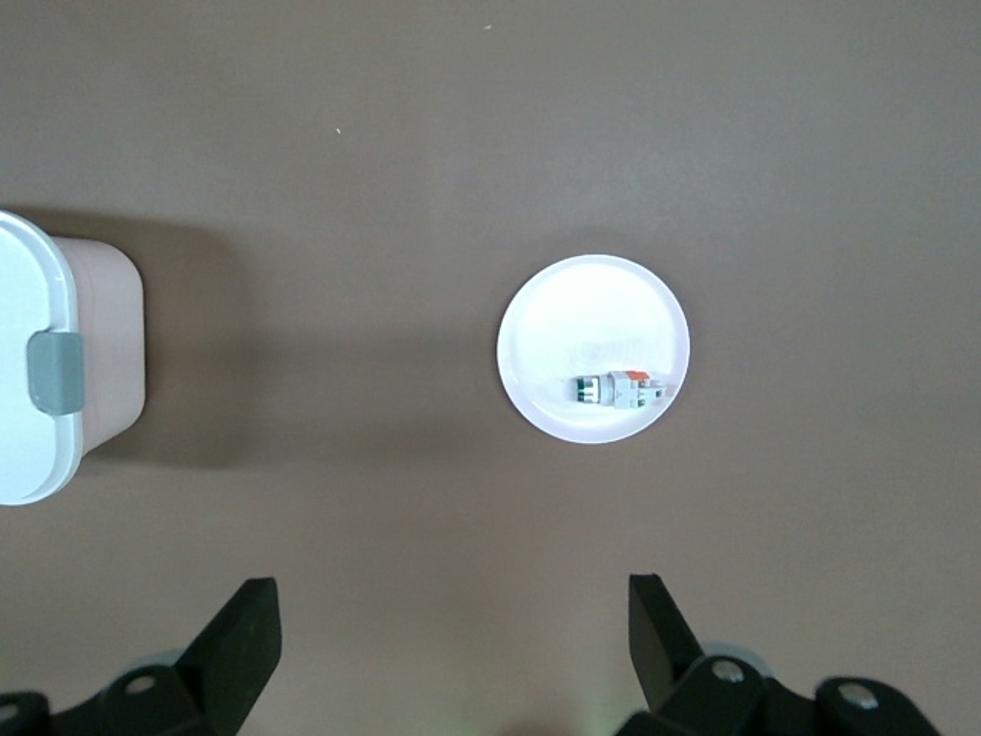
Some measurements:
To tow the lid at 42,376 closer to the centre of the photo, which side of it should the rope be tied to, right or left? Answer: right
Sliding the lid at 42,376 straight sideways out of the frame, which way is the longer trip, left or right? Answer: right
